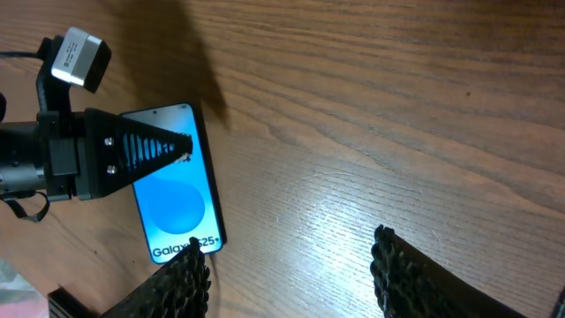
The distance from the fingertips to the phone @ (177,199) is 21.9cm.
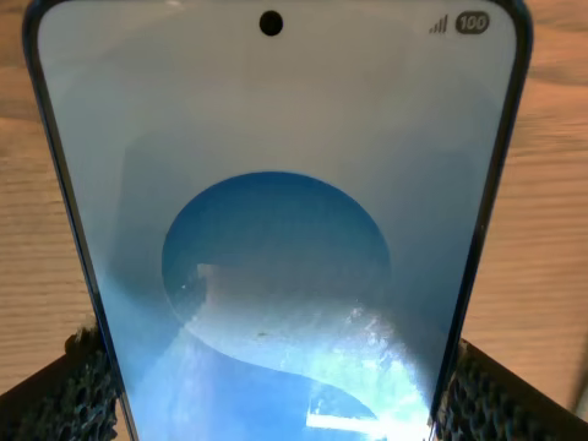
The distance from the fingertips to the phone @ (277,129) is 5.7cm.
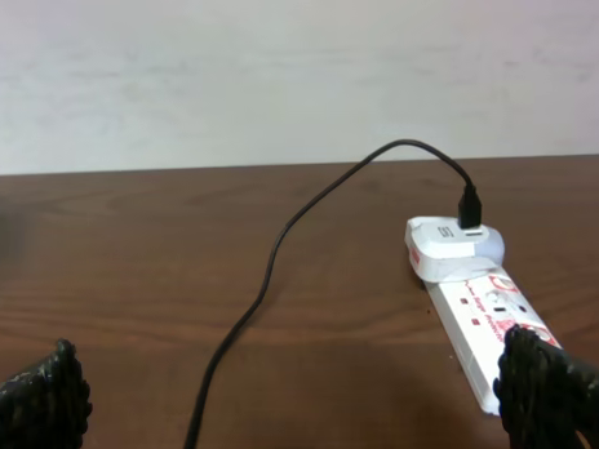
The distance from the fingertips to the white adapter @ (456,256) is 26.3cm.
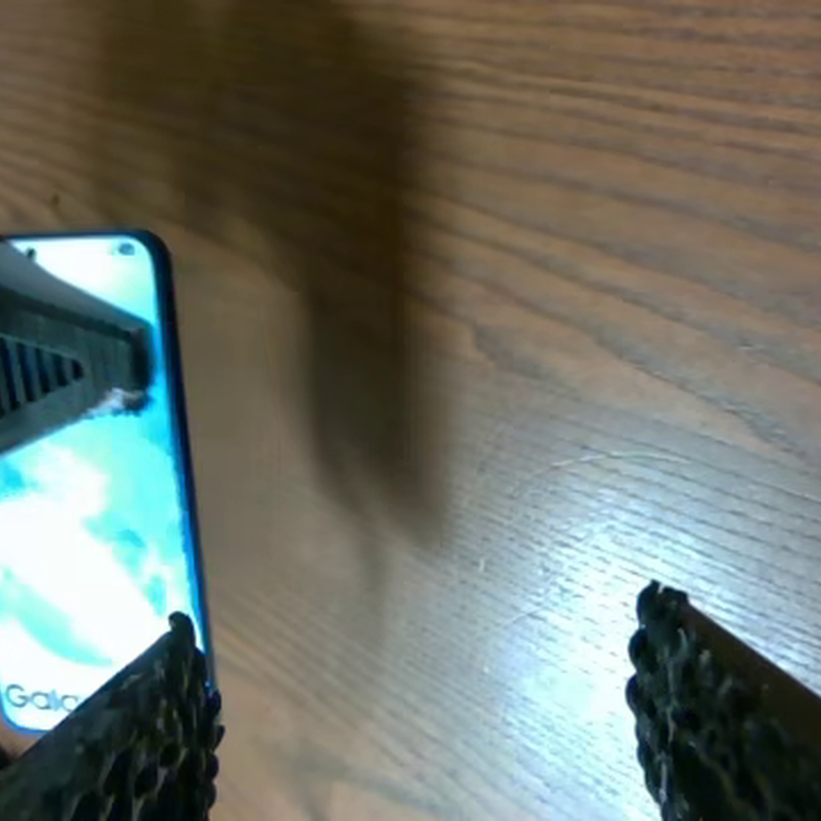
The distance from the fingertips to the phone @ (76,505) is 15.3cm.
